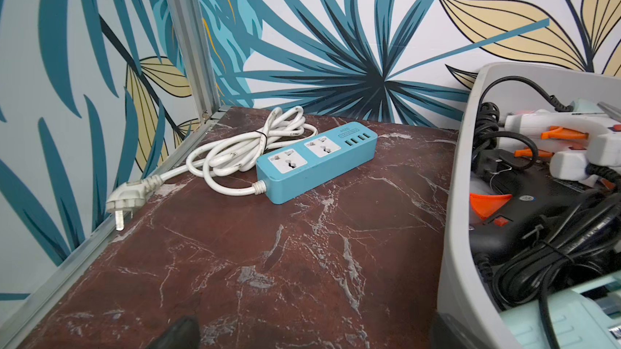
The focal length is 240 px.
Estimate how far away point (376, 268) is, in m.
0.215
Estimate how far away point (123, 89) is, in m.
0.308
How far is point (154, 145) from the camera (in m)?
0.370
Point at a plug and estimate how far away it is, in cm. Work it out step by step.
Position in the image: (129, 197)
Opposite edges: (119, 186), (141, 206)
Size in pixels = sqrt((141 - 119)^2 + (206 - 186)^2) = 30 px
Physical size ≈ 3.0 cm
Depth = focal length * physical size / size in pixels = 240 * 3.0 / 30 = 24.0 cm
